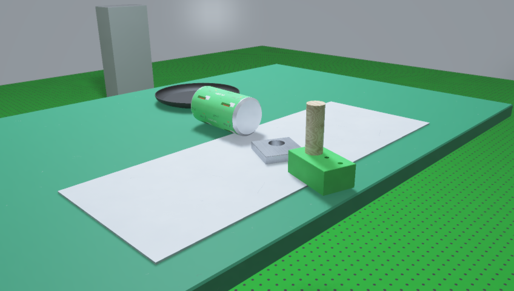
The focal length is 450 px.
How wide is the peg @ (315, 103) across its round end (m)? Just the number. 0.024
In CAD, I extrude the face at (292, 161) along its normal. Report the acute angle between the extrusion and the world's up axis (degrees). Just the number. 90
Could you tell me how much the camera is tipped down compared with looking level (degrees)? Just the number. 21
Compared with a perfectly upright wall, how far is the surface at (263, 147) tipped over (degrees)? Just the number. 90
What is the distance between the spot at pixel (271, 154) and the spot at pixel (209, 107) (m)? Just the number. 0.173
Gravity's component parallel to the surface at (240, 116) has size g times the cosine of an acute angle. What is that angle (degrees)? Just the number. 0
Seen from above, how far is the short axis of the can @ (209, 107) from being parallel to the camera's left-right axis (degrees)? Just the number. 43
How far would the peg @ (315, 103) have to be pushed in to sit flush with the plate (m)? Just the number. 0.067
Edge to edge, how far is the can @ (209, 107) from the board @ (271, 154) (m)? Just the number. 0.046
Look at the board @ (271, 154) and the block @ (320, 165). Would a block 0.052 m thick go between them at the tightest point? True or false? False
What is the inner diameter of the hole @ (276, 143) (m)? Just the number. 0.026
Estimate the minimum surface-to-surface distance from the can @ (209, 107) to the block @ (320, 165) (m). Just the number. 0.148
